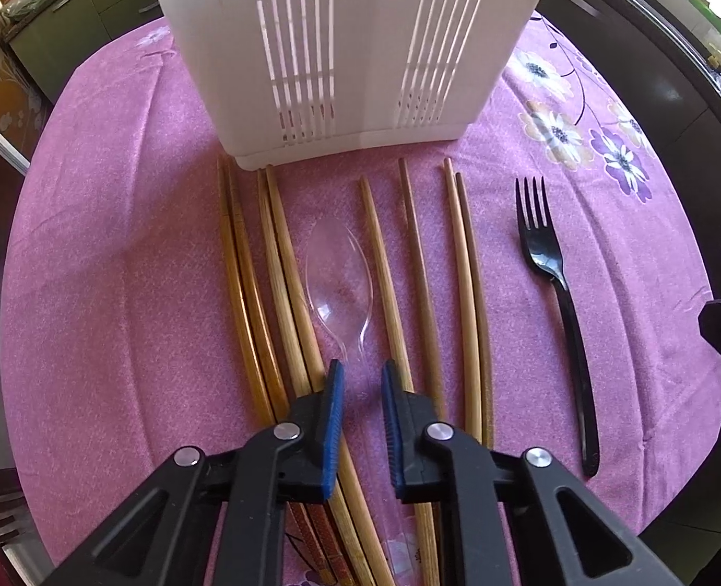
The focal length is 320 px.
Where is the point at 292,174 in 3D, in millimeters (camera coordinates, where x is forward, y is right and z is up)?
(155, -35, 61)

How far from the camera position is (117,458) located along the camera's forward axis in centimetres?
11.3

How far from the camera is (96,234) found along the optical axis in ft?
0.47

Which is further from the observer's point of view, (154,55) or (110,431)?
(154,55)

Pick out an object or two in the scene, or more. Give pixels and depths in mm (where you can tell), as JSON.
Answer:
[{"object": "white utensil holder", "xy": [349, 49], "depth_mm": 92}, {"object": "purple tablecloth", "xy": [103, 274], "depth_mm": 136}, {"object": "black fork", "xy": [545, 251], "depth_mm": 149}, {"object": "clear plastic spoon", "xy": [339, 284]}]

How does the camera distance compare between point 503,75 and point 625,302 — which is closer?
point 625,302

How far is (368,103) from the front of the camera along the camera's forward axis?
0.12 m

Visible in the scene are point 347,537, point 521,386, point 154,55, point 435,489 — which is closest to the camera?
point 435,489

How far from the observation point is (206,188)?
15.1 centimetres

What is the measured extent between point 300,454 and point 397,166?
141mm

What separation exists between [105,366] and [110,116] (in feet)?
0.64

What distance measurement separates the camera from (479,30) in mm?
87

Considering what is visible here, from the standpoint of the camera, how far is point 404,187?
0.15m

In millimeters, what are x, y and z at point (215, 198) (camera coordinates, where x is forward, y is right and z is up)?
(150, -75, 49)

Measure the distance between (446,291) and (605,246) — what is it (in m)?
0.12

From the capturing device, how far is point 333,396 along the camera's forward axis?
0.10 metres

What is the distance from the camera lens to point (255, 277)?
138 mm

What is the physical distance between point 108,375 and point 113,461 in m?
0.05
